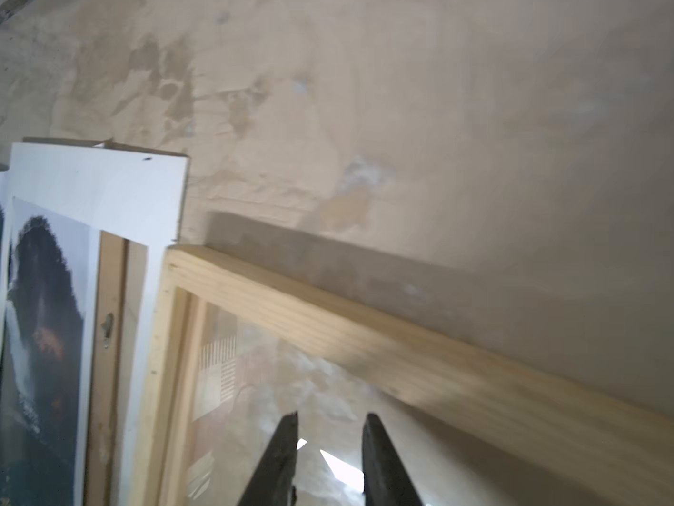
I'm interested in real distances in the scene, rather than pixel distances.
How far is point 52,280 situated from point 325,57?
11.19 inches

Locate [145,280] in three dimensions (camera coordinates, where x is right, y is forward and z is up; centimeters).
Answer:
(-11.4, 18.8, -1.5)

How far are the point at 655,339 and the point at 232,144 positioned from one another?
0.527 ft

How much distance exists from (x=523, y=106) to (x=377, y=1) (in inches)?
2.55

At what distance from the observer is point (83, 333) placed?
0.226 metres

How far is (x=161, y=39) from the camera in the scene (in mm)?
190

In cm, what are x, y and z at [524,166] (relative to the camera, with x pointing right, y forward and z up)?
(5.1, 8.9, 2.2)

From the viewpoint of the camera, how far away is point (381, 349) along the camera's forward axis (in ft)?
0.295

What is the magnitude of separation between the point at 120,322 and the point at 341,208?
0.564 ft

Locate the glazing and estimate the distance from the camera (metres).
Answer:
(254, 392), 0.140 metres

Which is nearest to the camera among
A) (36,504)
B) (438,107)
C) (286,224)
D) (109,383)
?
(438,107)

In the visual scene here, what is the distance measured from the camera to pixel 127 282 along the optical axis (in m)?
0.199

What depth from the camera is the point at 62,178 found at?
0.834ft

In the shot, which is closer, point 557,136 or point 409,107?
point 557,136

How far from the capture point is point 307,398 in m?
0.125

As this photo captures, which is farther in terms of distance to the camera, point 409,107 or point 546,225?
point 409,107

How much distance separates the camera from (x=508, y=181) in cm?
9.1

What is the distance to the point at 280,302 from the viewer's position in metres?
0.112
